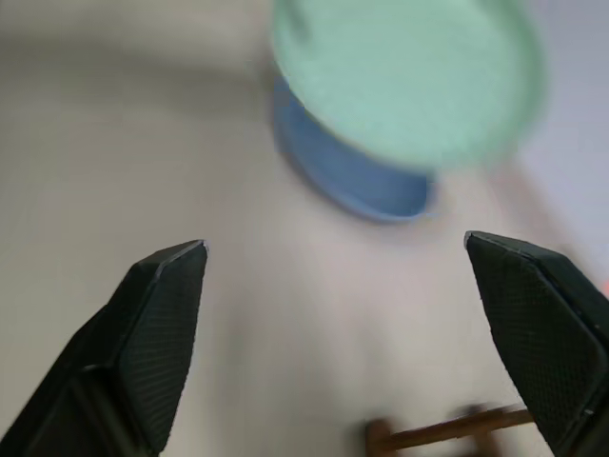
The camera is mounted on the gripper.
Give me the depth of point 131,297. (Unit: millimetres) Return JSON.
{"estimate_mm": 66}
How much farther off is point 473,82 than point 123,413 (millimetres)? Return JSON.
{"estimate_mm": 210}
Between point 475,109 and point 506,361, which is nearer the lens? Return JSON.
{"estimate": "point 506,361"}
